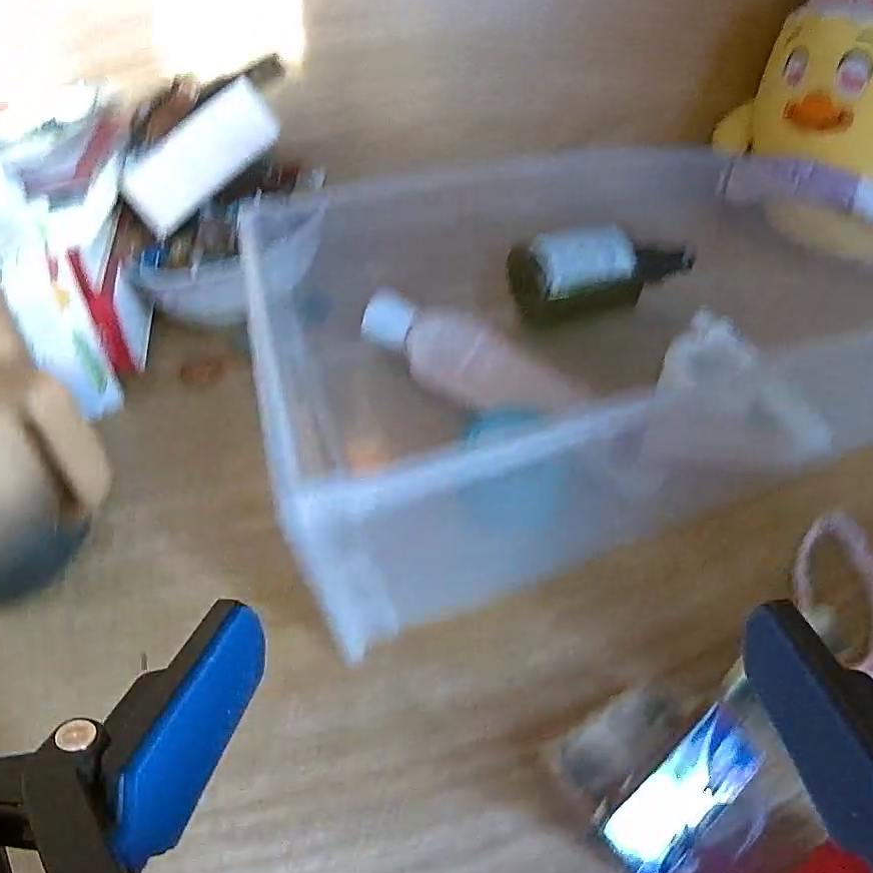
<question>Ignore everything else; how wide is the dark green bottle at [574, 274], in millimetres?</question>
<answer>About 39 mm.</answer>
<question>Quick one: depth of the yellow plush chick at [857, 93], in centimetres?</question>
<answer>About 27.1 cm.</answer>
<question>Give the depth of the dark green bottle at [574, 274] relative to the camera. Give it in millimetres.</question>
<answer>About 259 mm.</answer>
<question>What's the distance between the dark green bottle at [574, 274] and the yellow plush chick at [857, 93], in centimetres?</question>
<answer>About 21.5 cm.</answer>
